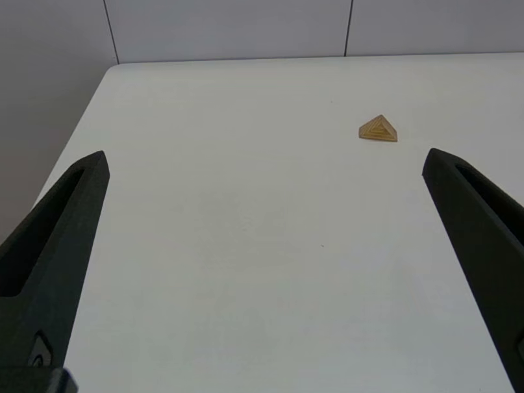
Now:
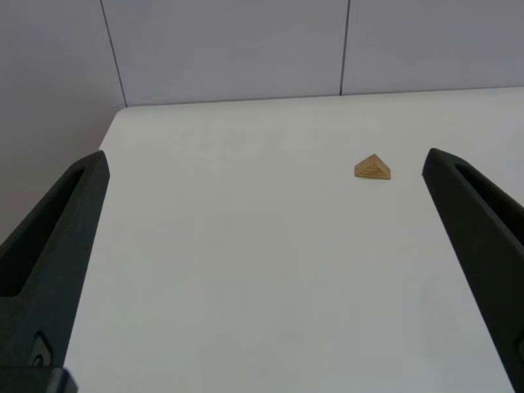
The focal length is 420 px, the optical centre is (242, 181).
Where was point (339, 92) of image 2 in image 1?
[344, 53]
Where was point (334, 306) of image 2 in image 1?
[335, 270]
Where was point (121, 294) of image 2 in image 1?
[110, 254]
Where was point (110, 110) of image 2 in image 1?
[101, 66]
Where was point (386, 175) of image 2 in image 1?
[393, 137]
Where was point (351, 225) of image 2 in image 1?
[354, 188]
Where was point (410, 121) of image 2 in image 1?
[417, 85]
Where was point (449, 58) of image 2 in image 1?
[460, 20]
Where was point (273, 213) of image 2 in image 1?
[272, 174]
